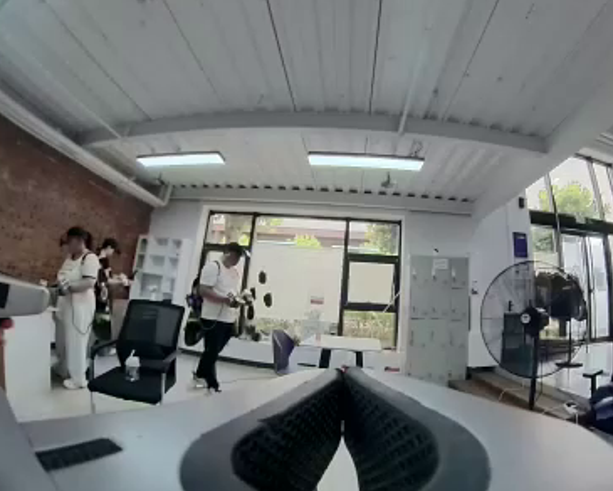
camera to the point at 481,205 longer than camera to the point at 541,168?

yes

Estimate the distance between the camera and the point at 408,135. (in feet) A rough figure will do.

approx. 8ft

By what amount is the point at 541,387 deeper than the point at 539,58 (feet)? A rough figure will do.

approx. 3ft

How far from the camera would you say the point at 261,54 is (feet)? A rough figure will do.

approx. 7ft

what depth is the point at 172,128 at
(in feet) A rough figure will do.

approx. 10ft

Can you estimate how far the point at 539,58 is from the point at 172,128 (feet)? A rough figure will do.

approx. 14ft

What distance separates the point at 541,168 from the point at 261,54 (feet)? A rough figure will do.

approx. 12ft

